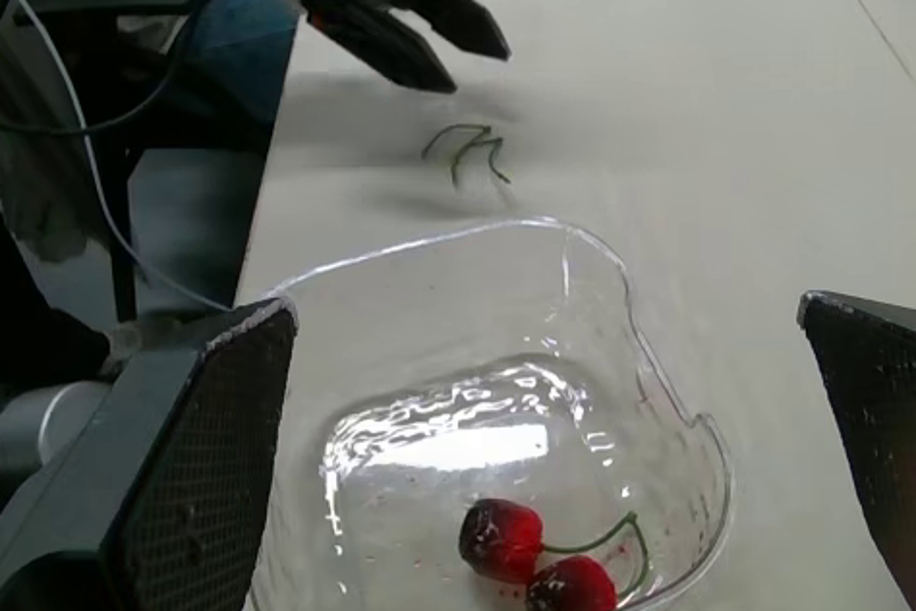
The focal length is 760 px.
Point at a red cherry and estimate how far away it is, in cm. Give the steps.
Location: (503, 532)
Opposite edges: (463, 527), (540, 553)
Span in the image = √((540 - 463)² + (553 - 527)²) = 81 px
True span ≈ 2.9 cm
Distance = focal length · true span / span in the image = 760 · 2.9 / 81 = 27.2 cm
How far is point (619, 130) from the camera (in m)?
0.439
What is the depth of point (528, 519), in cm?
27.4
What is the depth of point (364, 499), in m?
0.308
